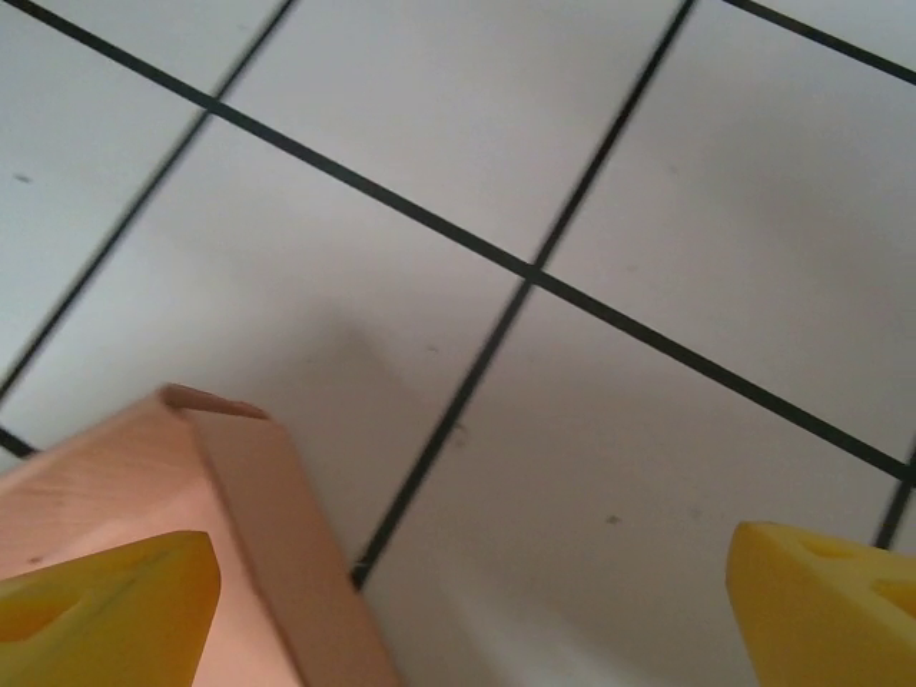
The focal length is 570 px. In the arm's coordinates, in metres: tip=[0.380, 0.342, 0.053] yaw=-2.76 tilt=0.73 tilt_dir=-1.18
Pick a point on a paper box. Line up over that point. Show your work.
Paper box: at (294, 619)
Spot straight below the gripper: (471, 543)
Offset right in the image ≈ -0.031 m
Offset up in the image ≈ -0.009 m
Image right, in the arm's axes = (cos(yaw), sin(yaw)) = (cos(-2.76), sin(-2.76)) = (-0.928, -0.372)
Image up, in the arm's axes = (-sin(yaw), cos(yaw)) = (0.372, -0.928)
Move = offset right × image right + offset up × image up = -0.031 × (-0.928, -0.372) + (-0.009) × (0.372, -0.928) = (0.025, 0.020) m
New position = tip + move = (0.380, 0.342) + (0.025, 0.020) = (0.405, 0.362) m
Length of the move = √(0.025² + 0.020²) = 0.032 m
Already lined up (within 0.02 m)? 0.032 ≥ 0.02, so no
